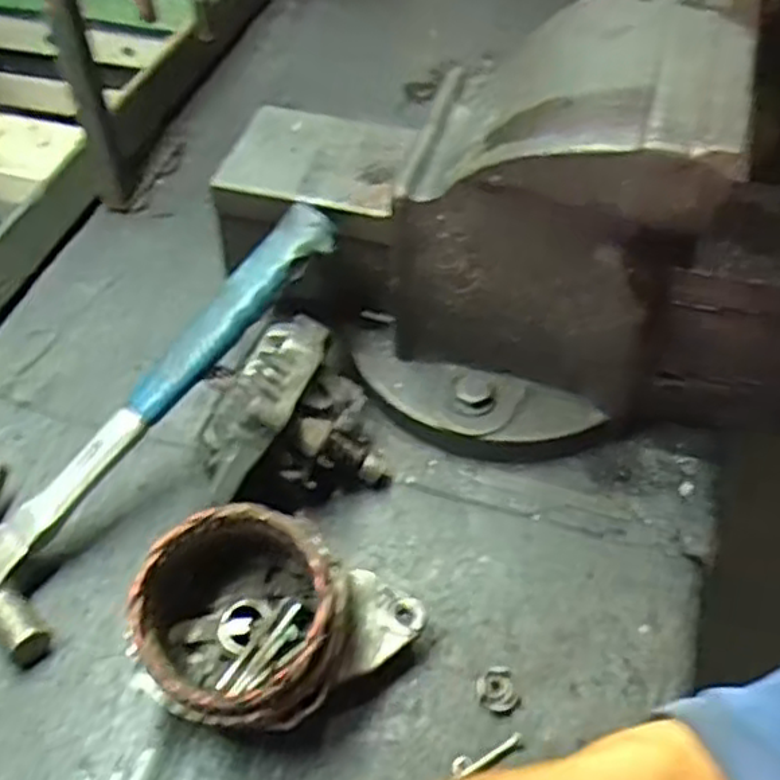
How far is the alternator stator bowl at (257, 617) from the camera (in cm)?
47.7
